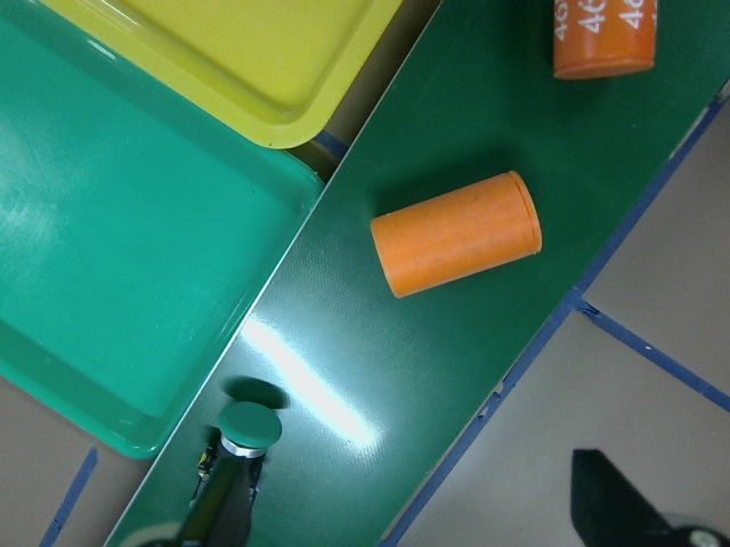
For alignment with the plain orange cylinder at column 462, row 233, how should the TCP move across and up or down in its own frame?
right 3.5 centimetres, then up 6.6 centimetres
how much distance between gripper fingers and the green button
around 18.4 centimetres
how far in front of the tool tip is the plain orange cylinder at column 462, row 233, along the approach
around 10.8 centimetres
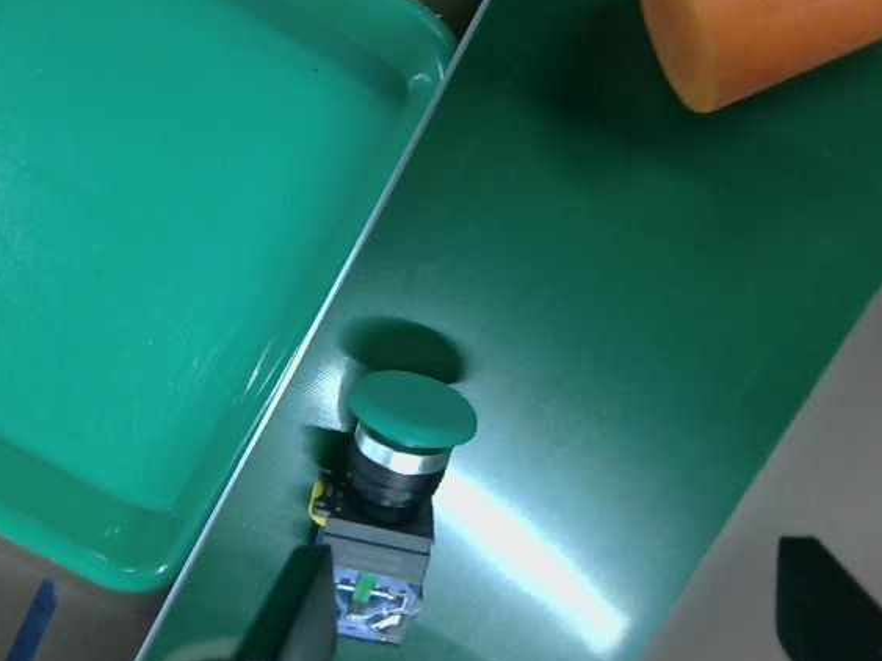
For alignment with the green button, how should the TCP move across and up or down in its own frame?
left 3.8 centimetres, then up 1.8 centimetres
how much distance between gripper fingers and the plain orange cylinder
around 13.5 centimetres
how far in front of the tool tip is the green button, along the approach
around 5.6 centimetres
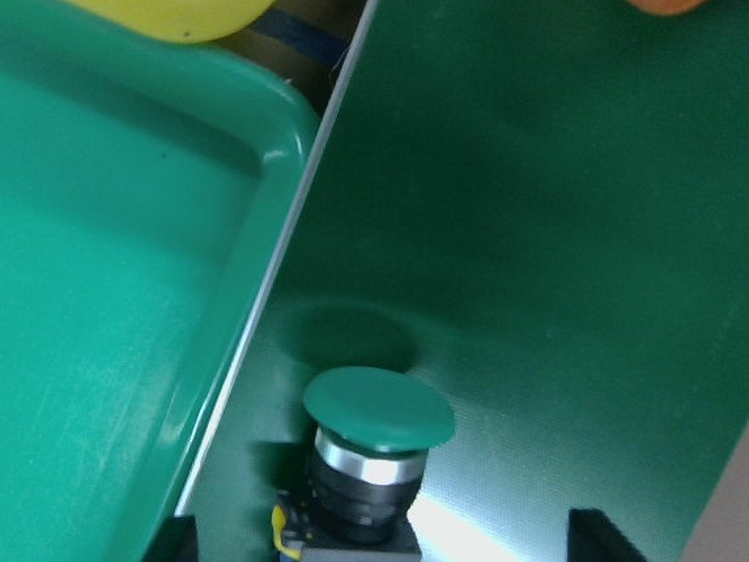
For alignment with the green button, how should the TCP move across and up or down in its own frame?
right 0.2 centimetres, then up 3.1 centimetres
